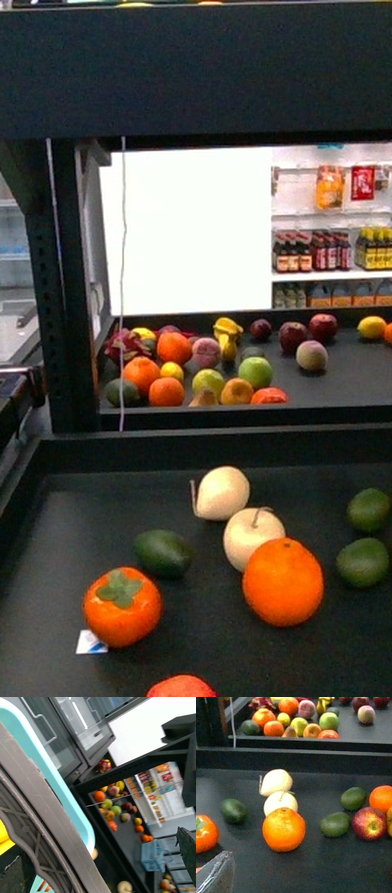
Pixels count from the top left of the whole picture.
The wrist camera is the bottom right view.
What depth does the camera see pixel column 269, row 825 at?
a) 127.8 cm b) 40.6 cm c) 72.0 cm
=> c)
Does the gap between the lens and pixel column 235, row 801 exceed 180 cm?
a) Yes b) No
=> b)
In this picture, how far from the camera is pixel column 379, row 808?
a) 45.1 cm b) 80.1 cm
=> b)
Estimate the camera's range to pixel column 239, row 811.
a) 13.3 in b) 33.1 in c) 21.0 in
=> b)
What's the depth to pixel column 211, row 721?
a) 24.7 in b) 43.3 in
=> b)
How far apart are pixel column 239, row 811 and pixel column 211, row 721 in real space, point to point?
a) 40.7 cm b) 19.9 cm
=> a)
